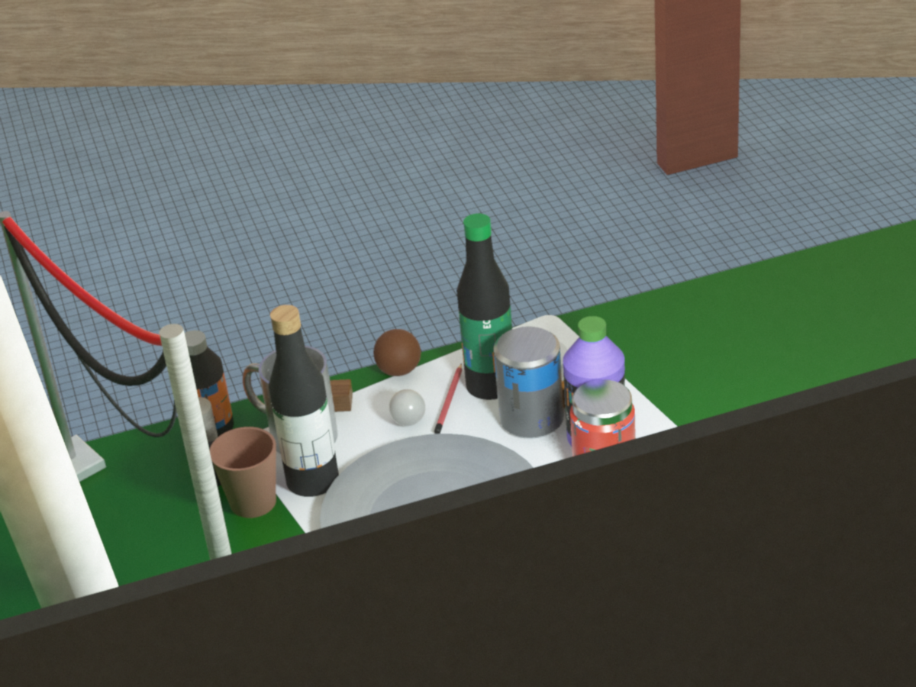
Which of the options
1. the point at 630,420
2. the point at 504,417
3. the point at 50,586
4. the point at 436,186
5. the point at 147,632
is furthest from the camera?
the point at 436,186

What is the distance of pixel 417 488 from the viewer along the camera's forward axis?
6.493ft

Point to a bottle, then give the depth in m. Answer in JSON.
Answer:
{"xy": [300, 410], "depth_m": 1.914}

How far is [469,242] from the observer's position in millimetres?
1988

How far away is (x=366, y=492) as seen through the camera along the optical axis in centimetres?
197.4

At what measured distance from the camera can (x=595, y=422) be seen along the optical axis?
6.205 ft

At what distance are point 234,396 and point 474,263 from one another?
1699mm

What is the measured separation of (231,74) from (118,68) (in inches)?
11.82

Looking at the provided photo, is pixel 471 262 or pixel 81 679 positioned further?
pixel 471 262

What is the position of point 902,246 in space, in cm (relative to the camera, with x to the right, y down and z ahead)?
(56.5, -12.4, 228.1)

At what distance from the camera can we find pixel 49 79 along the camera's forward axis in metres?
4.72

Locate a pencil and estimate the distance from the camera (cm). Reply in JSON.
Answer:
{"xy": [448, 400], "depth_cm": 209.3}

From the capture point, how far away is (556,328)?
2200mm

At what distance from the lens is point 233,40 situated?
15.048ft

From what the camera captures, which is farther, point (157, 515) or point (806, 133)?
point (806, 133)

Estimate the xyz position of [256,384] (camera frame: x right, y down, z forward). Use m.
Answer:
(-0.411, 0.083, 3.649)

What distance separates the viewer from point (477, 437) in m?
2.03

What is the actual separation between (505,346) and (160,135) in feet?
8.75

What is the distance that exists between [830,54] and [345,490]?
2792mm
